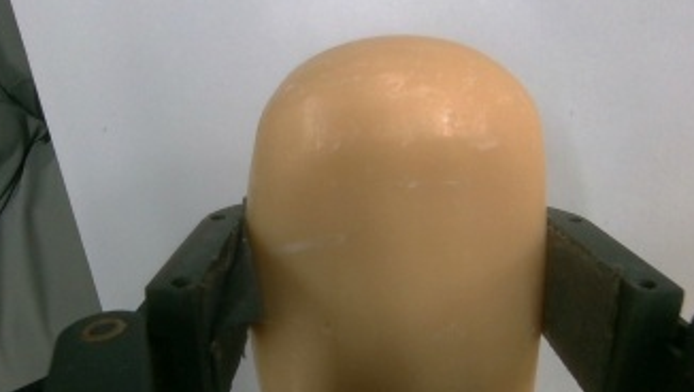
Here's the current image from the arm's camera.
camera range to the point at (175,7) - 13 cm
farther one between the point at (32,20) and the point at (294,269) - the point at (32,20)
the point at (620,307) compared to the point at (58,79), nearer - the point at (620,307)
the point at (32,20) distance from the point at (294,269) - 11 cm
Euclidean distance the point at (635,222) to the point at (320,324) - 10 cm
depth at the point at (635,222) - 12 cm
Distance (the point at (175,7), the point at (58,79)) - 4 cm
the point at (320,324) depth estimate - 7 cm
